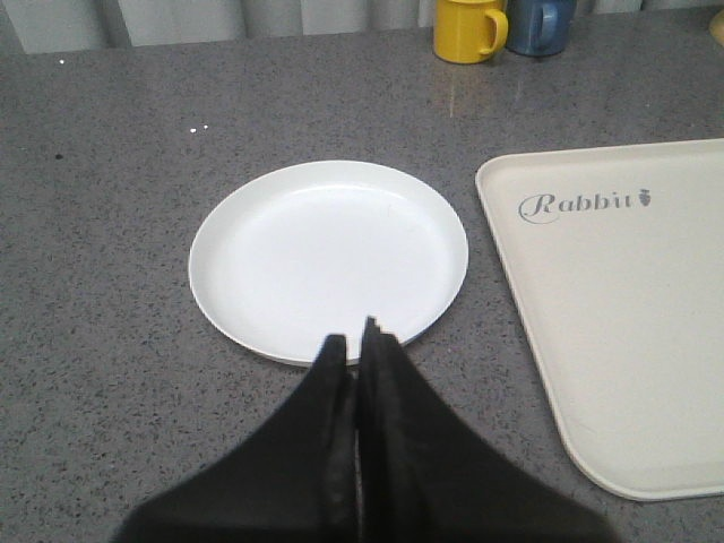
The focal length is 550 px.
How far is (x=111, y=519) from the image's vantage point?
268mm

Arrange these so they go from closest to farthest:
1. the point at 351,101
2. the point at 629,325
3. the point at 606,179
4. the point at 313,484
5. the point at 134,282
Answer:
the point at 313,484 → the point at 629,325 → the point at 134,282 → the point at 606,179 → the point at 351,101

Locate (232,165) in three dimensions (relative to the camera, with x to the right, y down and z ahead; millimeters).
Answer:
(-110, -68, 470)

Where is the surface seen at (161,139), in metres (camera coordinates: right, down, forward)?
(-0.181, -0.096, 0.502)

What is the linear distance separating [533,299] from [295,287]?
153mm

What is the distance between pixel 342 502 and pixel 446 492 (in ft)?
0.039

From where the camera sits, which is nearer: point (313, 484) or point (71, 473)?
point (313, 484)

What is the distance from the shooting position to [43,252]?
40.3cm

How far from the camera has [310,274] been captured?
378 millimetres

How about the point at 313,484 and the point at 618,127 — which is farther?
the point at 618,127

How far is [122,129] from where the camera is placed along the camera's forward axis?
20.33 inches

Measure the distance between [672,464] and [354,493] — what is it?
0.264 m

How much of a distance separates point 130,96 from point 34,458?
0.378 metres

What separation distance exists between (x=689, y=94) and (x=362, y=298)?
0.386 meters

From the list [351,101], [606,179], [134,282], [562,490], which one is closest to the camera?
[562,490]

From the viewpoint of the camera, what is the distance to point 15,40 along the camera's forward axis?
2.056 feet

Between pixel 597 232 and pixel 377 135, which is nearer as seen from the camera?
pixel 597 232

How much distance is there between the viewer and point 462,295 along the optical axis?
0.359 metres

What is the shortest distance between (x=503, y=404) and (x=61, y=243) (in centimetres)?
32.7

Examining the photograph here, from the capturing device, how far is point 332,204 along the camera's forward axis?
0.425 m

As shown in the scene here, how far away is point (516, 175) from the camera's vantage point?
43.8 cm

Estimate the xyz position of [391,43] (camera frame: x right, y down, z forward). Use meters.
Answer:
(0.033, -0.227, 0.623)

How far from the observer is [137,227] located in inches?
16.49
